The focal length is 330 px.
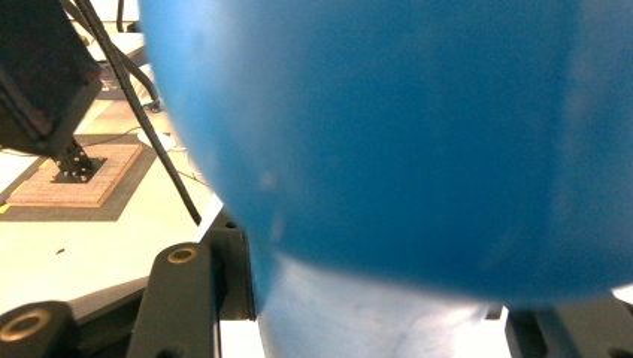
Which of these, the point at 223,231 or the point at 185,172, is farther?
the point at 185,172

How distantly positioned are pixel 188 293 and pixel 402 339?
0.046 meters

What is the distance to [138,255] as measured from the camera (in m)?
1.340

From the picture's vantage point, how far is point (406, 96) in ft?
0.134

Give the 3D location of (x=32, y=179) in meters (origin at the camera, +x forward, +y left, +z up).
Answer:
(1.772, 1.563, -0.007)

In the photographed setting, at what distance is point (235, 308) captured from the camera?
0.088 metres

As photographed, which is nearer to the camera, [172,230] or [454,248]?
[454,248]

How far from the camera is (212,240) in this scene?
3.36 inches

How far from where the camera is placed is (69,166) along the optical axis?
1806 millimetres

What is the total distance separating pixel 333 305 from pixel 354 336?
12 millimetres

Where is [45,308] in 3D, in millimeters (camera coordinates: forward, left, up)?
(62, 52, -25)

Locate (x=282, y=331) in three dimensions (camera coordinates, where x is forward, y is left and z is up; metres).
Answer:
(0.079, 0.008, -0.038)

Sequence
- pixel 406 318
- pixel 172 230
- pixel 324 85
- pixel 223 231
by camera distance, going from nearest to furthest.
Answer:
pixel 324 85 < pixel 406 318 < pixel 223 231 < pixel 172 230

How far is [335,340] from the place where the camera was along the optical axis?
71 mm

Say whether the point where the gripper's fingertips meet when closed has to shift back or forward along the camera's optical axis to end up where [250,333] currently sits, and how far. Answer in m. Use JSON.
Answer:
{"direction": "forward", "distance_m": 0.172}

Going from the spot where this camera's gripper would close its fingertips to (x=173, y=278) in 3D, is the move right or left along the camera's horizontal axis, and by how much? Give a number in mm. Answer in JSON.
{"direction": "left", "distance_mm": 39}

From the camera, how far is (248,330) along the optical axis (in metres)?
0.286

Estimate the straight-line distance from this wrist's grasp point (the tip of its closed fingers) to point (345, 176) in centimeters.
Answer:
6.7

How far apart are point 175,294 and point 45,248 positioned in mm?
1783

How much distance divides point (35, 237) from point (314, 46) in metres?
1.918

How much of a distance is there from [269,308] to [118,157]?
2.140 m

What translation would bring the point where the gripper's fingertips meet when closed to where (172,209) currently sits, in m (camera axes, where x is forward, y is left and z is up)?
(1.427, 0.691, -0.142)

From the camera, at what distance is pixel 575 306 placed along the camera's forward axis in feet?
0.201

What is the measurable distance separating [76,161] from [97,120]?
1.835 ft

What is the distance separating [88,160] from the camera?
1860mm

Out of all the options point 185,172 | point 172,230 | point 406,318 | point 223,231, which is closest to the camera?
point 406,318
